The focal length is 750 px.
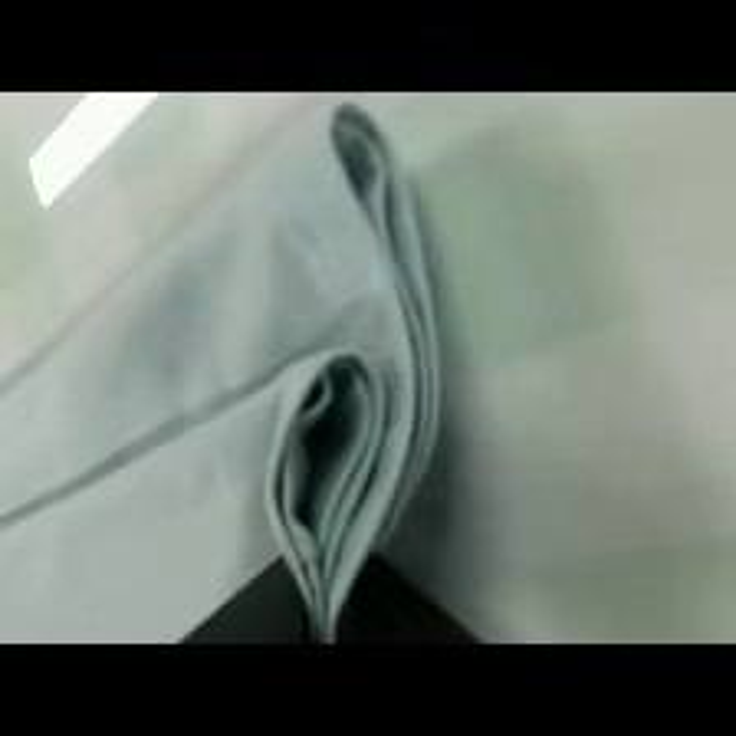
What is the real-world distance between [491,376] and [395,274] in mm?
28

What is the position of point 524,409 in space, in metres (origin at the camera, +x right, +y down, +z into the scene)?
(0.038, 0.000, 0.141)

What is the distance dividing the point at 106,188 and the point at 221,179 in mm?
45

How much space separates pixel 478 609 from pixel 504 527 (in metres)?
0.02

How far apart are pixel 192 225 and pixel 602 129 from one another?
0.334ft

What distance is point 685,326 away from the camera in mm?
120

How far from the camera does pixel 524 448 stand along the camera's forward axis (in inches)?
5.63

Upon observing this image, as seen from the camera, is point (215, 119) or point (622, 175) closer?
point (622, 175)

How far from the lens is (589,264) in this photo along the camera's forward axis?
0.416 ft

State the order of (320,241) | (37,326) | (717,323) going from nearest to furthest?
(717,323)
(320,241)
(37,326)

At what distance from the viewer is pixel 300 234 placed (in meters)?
0.17

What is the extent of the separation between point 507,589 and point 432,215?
7.6 centimetres

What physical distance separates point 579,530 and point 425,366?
0.141ft

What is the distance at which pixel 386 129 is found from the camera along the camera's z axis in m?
0.15

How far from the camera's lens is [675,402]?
0.404 ft

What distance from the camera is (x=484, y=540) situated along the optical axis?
0.15 meters

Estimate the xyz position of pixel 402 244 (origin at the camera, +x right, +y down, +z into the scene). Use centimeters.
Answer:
(1.7, -3.3, 15.1)

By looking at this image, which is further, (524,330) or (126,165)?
(126,165)

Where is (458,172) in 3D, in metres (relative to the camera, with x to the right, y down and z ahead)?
(0.026, -0.044, 0.140)

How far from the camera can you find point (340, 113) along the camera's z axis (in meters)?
0.15

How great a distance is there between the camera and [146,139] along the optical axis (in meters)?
0.19

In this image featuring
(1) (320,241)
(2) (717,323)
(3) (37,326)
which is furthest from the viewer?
(3) (37,326)
